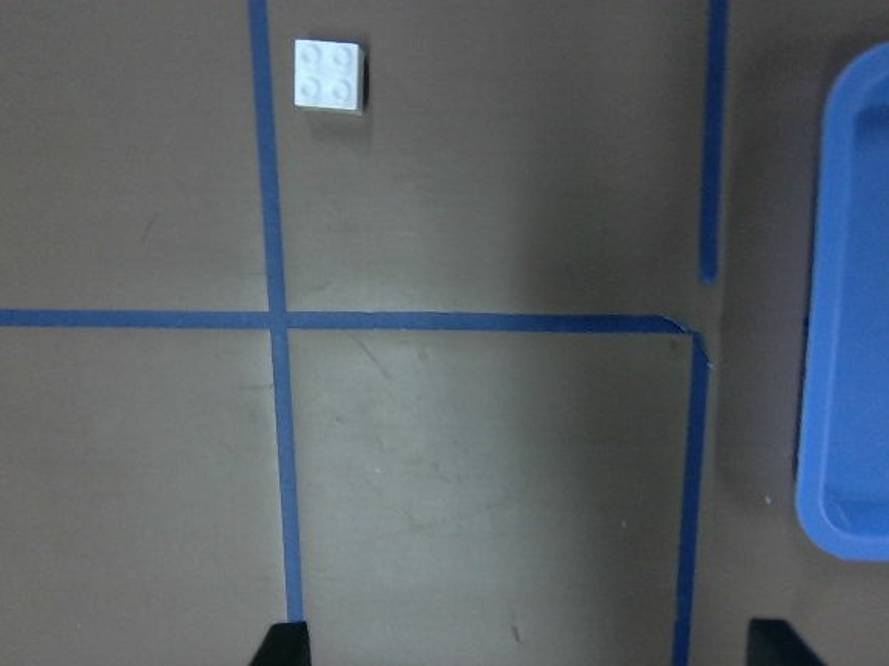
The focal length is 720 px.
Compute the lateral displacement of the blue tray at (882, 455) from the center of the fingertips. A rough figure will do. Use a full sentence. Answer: With respect to the gripper tips, the lateral displacement of the blue tray is 222 mm to the right.
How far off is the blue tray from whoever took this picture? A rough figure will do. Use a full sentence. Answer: The camera's distance to the blue tray comes out to 416 mm.
